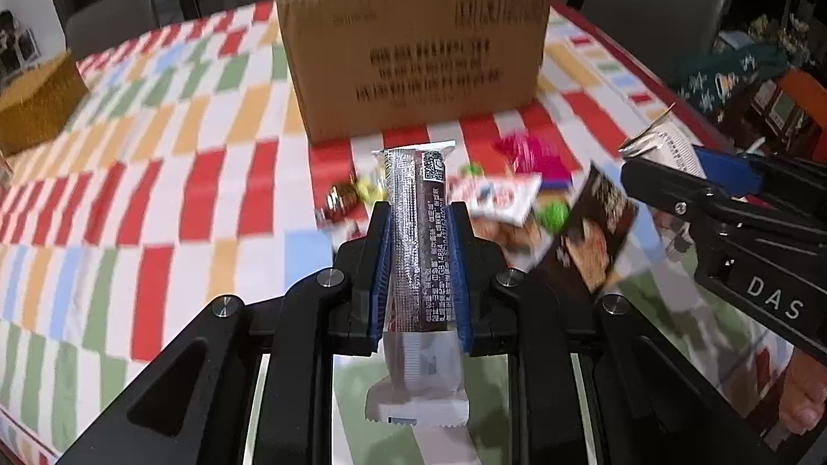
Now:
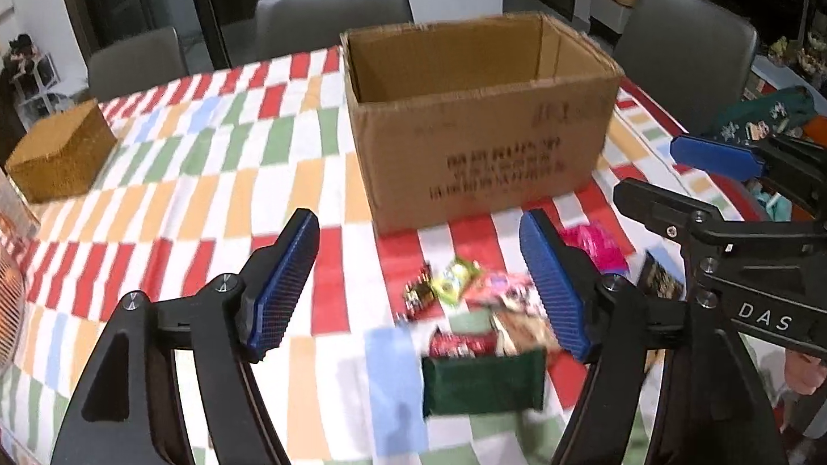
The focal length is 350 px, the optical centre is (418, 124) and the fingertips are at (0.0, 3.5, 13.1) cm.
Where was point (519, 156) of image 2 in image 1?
[446, 57]
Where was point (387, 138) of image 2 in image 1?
[309, 29]
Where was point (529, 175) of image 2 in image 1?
[460, 81]
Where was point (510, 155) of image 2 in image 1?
[435, 53]
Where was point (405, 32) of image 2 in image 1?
out of view
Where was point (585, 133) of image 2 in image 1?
[516, 38]
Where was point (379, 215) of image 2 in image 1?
[308, 119]
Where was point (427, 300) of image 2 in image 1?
[350, 201]
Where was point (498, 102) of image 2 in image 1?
out of view
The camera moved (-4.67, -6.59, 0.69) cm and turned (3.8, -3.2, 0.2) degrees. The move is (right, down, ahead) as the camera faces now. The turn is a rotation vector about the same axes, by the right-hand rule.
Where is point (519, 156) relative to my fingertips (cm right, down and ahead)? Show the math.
Match in image 1: (446, 57)
Lens distortion: small
Corrected for the turn = (446, 57) rotated by (-3.8, 3.2, -0.2) degrees = (465, 80)
Shift in y = 80 − 156 = -76 px
Pixels from centre = 80 − 124 = -44 px
Depth = (focal length × move down − pixels from centre × move ahead) / shift = (350 × (-6.59) − (-44) × 0.69) / (-76) = (-2306.5 − (-30.36)) / (-76) = -2276.14 / (-76) = 29.9 cm
Right of the camera ≈ 8.9 cm
Down from the camera ≈ 2.9 cm
Offset = (right, down, depth) − fingertips = (8.9, 2.9, 29.9) − (0.0, 3.5, 13.1) = (8.9, -0.6, 16.8) cm
Between the fingers? no
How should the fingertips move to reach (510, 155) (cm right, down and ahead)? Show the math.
Match in image 1: (435, 53)
Lens distortion: small
Corrected for the turn = (435, 53) rotated by (-3.8, 3.2, -0.2) degrees = (454, 77)
Shift in y = 77 − 155 = -78 px
Pixels from centre = 77 − 124 = -47 px
Depth = (focal length × move down − pixels from centre × move ahead) / shift = (350 × (-6.59) − (-47) × 0.69) / (-78) = (-2306.5 − (-32.43)) / (-78) = -2274.07 / (-78) = 29.2 cm
Right of the camera ≈ 7.8 cm
Down from the camera ≈ 2.7 cm
Offset = (right, down, depth) − fingertips = (7.8, 2.7, 29.2) − (0.0, 3.5, 13.1) = (7.8, -0.8, 16.1) cm
Between the fingers? no
